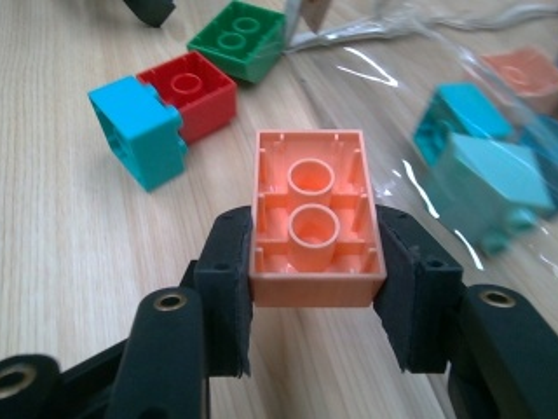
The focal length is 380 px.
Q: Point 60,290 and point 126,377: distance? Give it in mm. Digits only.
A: 97
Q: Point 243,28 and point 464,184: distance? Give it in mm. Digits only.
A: 133
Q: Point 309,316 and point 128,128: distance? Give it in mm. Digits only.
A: 92
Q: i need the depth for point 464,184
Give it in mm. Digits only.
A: 138
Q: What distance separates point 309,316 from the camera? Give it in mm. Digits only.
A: 132
